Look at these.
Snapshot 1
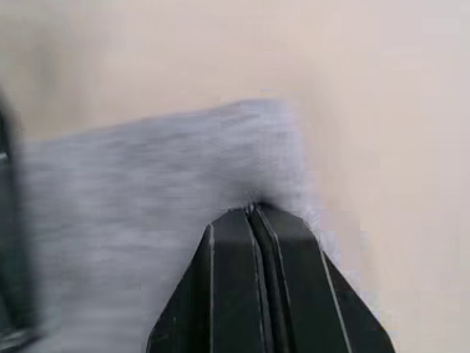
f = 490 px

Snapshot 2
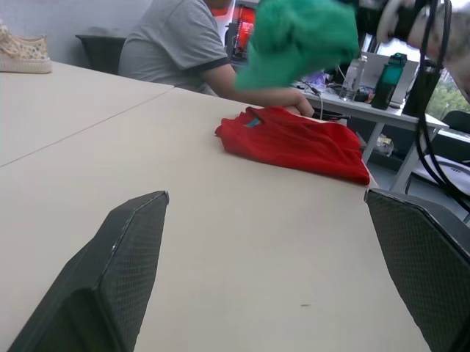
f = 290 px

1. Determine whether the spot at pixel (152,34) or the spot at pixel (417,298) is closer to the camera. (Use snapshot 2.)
spot at pixel (417,298)
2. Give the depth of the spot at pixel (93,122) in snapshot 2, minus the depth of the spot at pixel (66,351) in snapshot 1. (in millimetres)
309
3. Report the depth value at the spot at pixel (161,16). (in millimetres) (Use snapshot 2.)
866
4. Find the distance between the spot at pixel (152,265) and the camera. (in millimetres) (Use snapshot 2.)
83
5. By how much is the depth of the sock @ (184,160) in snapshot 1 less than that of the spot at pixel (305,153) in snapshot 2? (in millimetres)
289
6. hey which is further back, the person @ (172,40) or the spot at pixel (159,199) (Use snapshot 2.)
person @ (172,40)
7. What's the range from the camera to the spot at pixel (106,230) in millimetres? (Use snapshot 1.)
100
